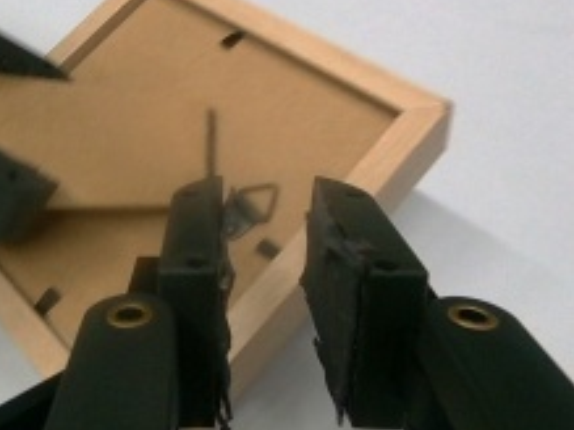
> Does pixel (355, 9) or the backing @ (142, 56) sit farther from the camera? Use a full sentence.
In terms of distance to the camera, between pixel (355, 9) and the backing @ (142, 56) the larger belongs to pixel (355, 9).
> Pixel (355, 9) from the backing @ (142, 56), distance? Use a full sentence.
The segment joining pixel (355, 9) and the backing @ (142, 56) has a length of 14.9 centimeters.
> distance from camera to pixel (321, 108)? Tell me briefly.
Along the camera's viewing axis, pixel (321, 108) is 16.2 centimeters out.
